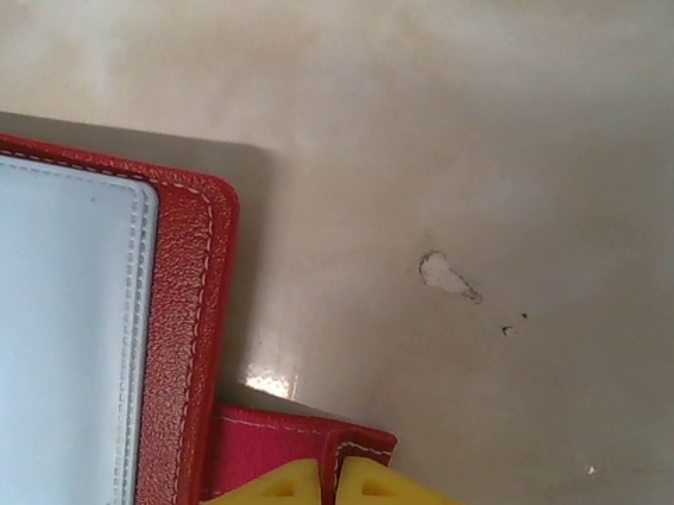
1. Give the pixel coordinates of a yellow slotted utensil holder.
I'd need a view that shows the yellow slotted utensil holder, and this one doesn't.
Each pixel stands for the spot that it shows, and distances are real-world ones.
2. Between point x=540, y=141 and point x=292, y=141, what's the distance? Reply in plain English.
About 4.0 cm, straight-line.
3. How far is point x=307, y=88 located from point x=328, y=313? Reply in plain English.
Just about 3.9 cm.
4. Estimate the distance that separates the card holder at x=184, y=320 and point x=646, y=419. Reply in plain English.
It comes to 7.9 cm.
